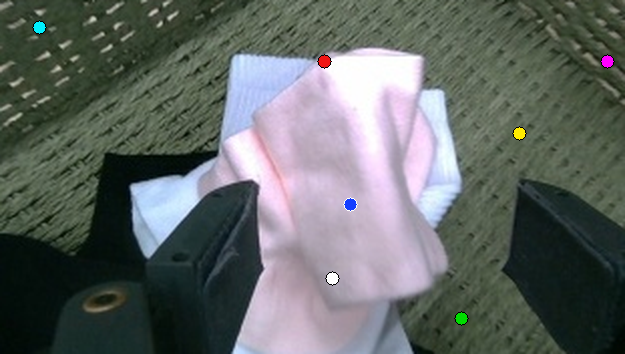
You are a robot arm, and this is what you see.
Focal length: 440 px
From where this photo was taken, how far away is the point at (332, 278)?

14.1 centimetres.

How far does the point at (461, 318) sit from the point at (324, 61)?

14.5 centimetres.

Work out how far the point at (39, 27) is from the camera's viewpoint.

19.0 centimetres.

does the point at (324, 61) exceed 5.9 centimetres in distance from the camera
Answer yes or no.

Yes.

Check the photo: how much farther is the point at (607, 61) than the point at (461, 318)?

4.2 centimetres.

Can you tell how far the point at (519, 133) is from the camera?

24.9 centimetres.

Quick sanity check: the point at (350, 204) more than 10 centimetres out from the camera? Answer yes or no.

Yes.

